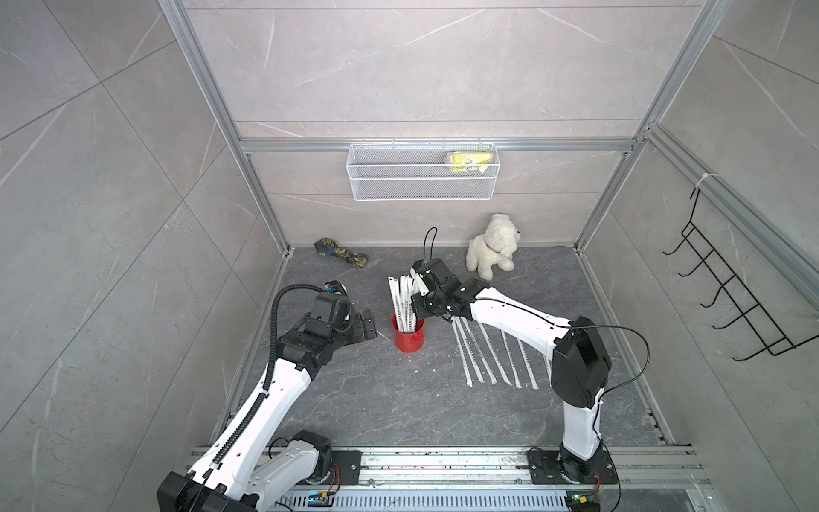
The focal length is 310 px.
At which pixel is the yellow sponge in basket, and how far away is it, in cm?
(461, 163), 86.7 cm
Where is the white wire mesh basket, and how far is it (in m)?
(444, 168), 0.918 m
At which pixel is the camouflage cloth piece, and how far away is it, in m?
(327, 246), 1.179 m
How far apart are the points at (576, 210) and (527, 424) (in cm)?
77.0
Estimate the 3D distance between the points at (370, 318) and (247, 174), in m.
0.67
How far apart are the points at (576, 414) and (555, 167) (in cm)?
76.9
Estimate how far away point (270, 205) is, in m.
1.12
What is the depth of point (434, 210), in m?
1.15
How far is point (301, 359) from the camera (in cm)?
50.7
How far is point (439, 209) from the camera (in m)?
1.15
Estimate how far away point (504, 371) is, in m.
0.90
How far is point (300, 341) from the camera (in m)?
0.53
